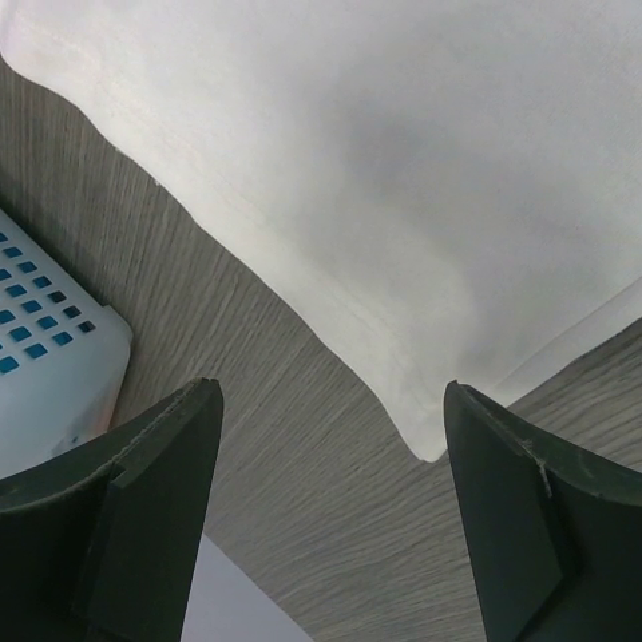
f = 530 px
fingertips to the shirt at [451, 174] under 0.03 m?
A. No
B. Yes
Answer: A. No
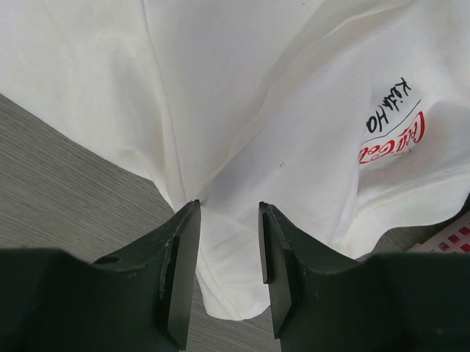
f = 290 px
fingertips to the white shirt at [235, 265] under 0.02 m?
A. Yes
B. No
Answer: B. No
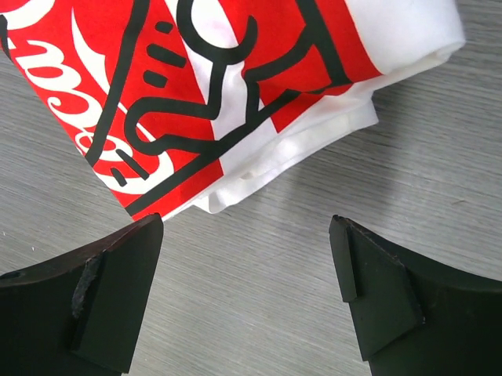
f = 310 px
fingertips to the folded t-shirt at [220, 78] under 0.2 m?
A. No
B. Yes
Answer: B. Yes
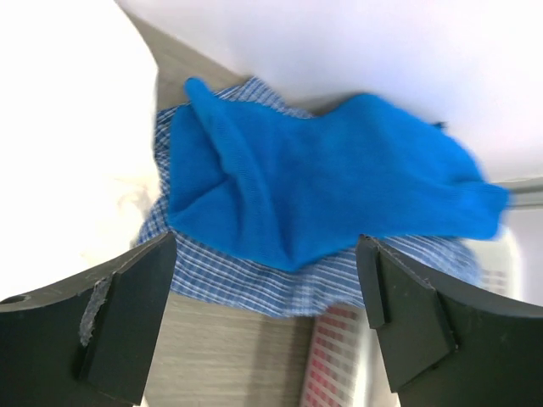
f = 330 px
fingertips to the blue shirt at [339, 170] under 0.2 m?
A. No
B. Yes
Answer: B. Yes
